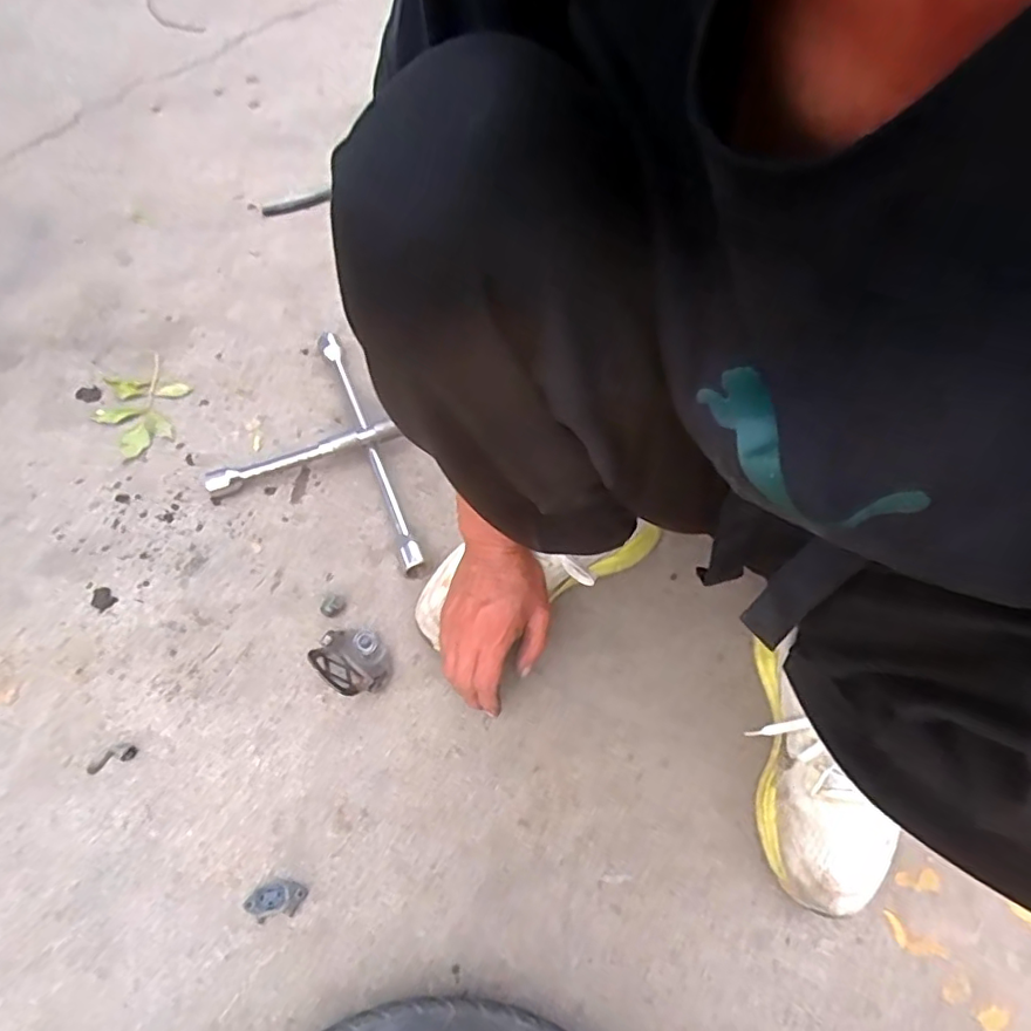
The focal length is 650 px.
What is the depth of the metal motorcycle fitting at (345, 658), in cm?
60.9
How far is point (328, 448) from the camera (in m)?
0.71
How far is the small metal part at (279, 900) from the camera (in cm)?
52.9
